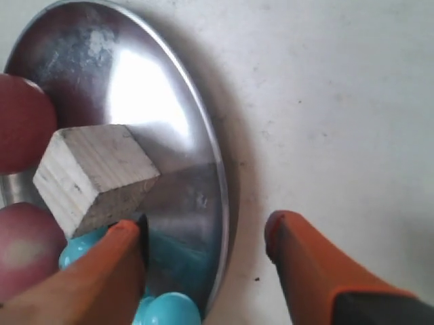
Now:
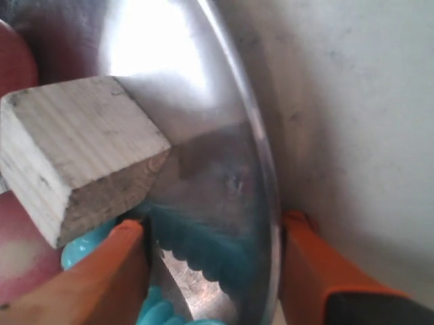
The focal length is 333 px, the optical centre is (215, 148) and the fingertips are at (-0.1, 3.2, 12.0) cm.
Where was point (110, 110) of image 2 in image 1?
[122, 146]
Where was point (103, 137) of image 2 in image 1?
[118, 163]
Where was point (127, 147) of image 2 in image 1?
[132, 172]
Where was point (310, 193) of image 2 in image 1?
[248, 209]
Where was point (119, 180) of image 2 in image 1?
[124, 193]
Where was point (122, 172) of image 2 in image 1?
[128, 187]
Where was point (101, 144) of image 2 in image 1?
[116, 168]
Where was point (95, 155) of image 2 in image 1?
[113, 174]
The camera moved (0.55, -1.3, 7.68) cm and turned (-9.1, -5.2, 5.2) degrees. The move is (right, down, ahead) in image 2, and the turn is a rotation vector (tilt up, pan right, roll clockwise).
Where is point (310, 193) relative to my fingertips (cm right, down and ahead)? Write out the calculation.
Match in image 1: (248, 209)
Lens distortion: small
Without the rotation = (248, 209) rotated by (9.1, 5.2, -5.2) degrees = (281, 151)
Parallax in y = 151 - 193 = -42 px
Pixels from centre = 151 - 148 = 3 px
Depth = (focal length × move down - pixels from centre × move ahead) / parallax = (333 × (-1.3) - 3 × 7.68) / (-42) = (-432.9 - 23.04) / (-42) = -455.94 / (-42) = 10.9 cm
Right of the camera = (x - centre x) × depth / focal length = (310 - 215) × 10.9 / 333 = 3.1 cm
Down from the camera = (y - centre y) × depth / focal length = (193 - 148) × 10.9 / 333 = 1.5 cm
Offset = (right, down, depth) - fingertips = (3.1, 1.5, 10.9) - (-0.1, 3.2, 12.0) = (3.2, -1.7, -1.1) cm
Would closing now pinch that exact spot? no
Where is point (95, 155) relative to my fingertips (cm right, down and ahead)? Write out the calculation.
Match in image 1: (113, 174)
Lens distortion: small
Without the rotation = (113, 174) rotated by (9.1, 5.2, -5.2) degrees = (146, 129)
Parallax in x = 146 - 95 = 51 px
Pixels from centre = 146 - 215 = -69 px
Depth = (focal length × move right - pixels from centre × move ahead) / parallax = (333 × 0.55 - (-69) × 7.68) / 51 = (183.15 - (-529.92)) / 51 = 713.07 / 51 = 14.0 cm
Right of the camera = (x - centre x) × depth / focal length = (95 - 215) × 14.0 / 333 = -5.0 cm
Down from the camera = (y - centre y) × depth / focal length = (155 - 148) × 14.0 / 333 = 0.3 cm
Offset = (right, down, depth) - fingertips = (-5.0, 0.3, 14.0) - (-0.1, 3.2, 12.0) = (-4.9, -2.9, 2.0) cm
Would closing now pinch that exact spot? no
